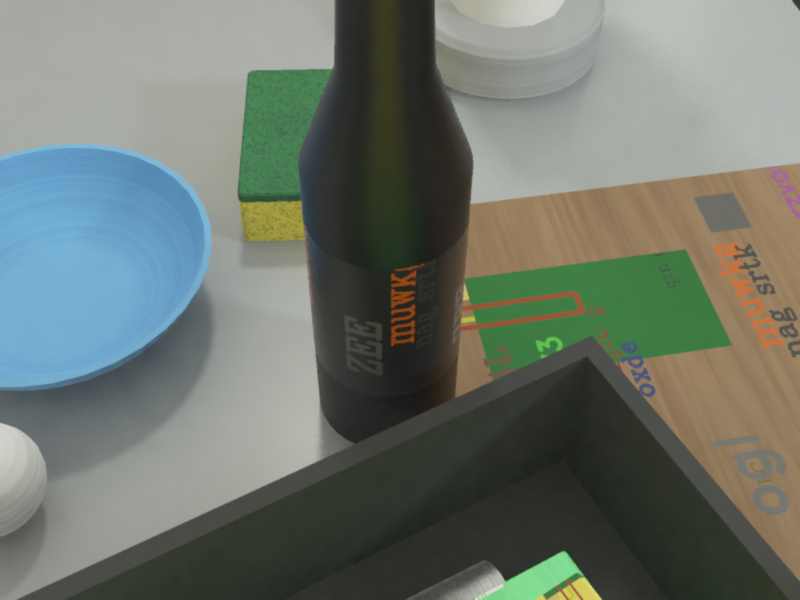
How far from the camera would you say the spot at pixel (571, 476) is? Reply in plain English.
Around 435 millimeters.

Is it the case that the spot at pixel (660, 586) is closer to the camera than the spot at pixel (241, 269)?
yes

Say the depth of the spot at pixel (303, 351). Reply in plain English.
Roughly 482 millimeters from the viewpoint.

